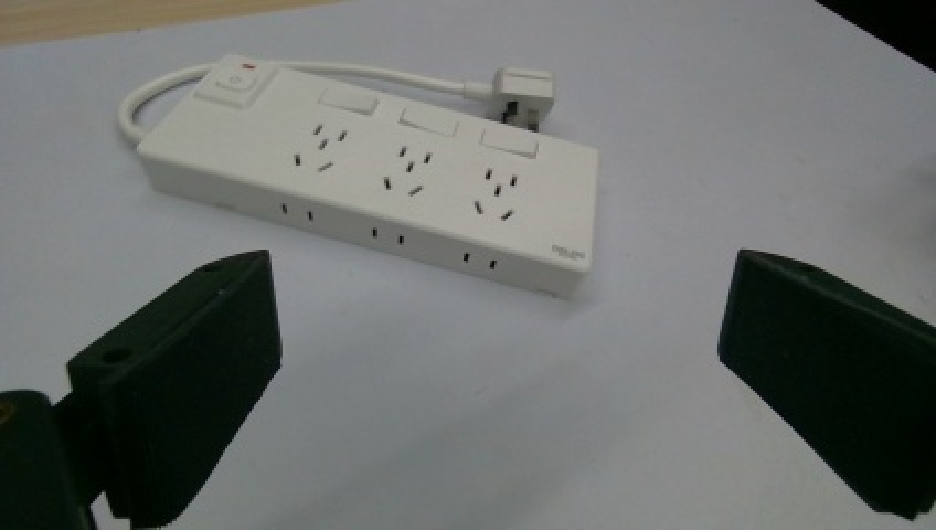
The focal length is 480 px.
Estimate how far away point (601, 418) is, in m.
0.20
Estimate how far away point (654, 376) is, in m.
0.21
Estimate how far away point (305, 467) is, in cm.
17.4
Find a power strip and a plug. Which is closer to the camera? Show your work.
Power strip: pixel (391, 173), depth ≈ 22.9 cm
Plug: pixel (522, 100), depth ≈ 27.6 cm
Depths: 22.9 < 27.6
Closer: power strip
